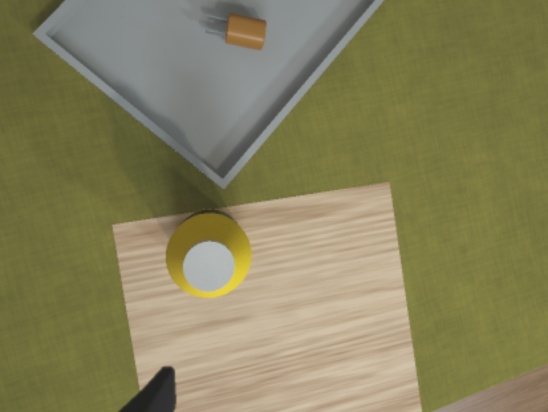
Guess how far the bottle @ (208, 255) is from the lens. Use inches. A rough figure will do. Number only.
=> 12
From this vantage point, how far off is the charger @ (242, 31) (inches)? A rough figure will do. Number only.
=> 17
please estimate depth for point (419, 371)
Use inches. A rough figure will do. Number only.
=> 20
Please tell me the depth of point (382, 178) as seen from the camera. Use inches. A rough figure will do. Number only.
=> 19
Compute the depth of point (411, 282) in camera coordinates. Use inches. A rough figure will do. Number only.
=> 20
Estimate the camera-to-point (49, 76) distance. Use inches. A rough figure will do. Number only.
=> 18
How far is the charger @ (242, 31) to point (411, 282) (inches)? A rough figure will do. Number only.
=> 12
